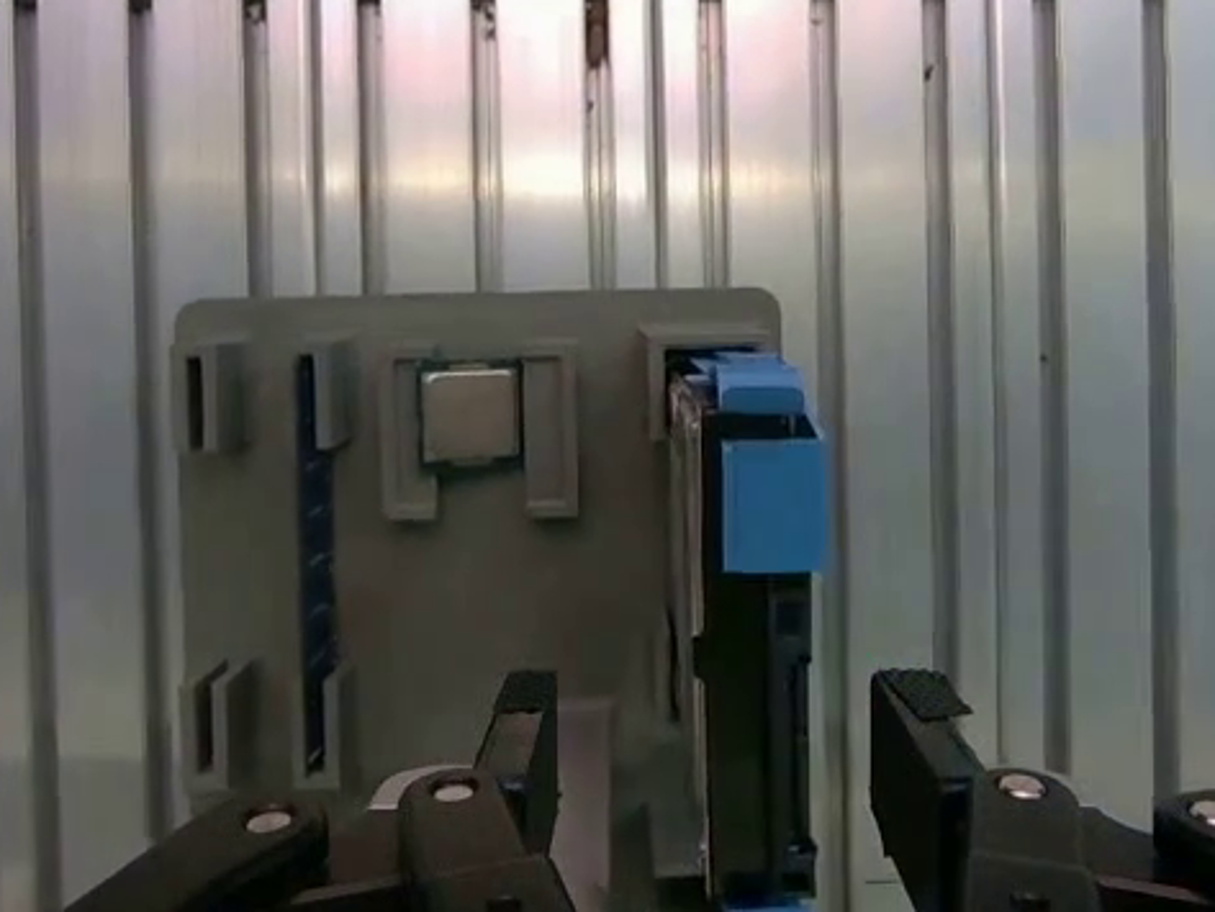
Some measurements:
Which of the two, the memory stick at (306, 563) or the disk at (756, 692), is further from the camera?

The memory stick.

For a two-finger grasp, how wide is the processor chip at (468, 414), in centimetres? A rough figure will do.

3 centimetres.

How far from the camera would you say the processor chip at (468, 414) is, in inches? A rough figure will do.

13 inches.

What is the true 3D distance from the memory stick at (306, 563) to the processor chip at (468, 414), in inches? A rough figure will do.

3 inches.

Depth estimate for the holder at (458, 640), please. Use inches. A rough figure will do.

14 inches.

